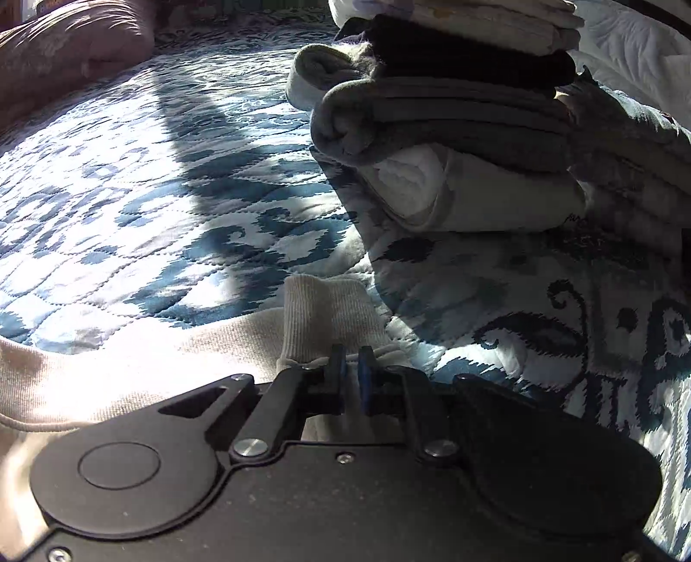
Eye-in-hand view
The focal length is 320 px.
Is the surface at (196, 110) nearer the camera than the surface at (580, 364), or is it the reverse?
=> surface at (580, 364)
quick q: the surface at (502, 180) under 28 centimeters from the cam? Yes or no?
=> yes
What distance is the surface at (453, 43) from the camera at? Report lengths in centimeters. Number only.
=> 17.9
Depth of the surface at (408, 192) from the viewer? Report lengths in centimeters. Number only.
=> 20.3
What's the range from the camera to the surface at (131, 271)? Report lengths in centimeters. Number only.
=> 17.0
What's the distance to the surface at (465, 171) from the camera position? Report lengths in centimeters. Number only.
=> 18.6
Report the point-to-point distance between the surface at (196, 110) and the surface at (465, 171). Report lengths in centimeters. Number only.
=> 35.2
